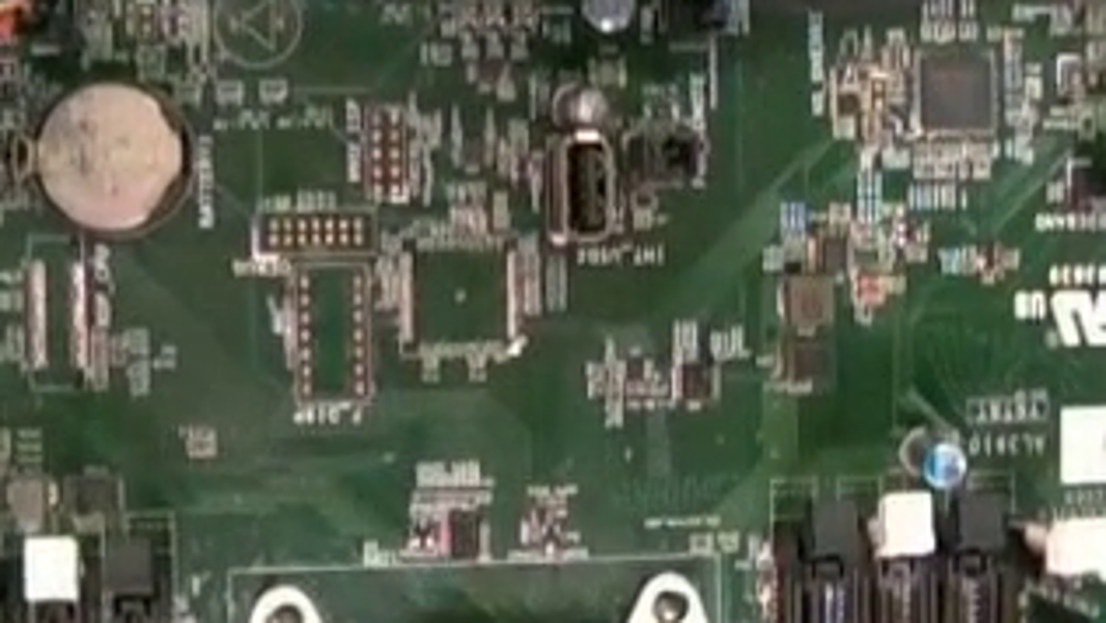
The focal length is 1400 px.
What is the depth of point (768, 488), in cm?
20.4
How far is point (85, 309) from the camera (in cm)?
19.7
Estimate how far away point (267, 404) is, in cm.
19.9
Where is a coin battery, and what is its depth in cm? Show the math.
Position in the image: (113, 152)
Opposite edges: (56, 100), (168, 211)
Apparent span = sqrt((168 - 56)^2 + (211 - 100)^2) = 158 px
Real span: about 2.1 cm
Depth = focal length * real span / apparent span = 1400 * 2.1 / 158 = 18.6 cm
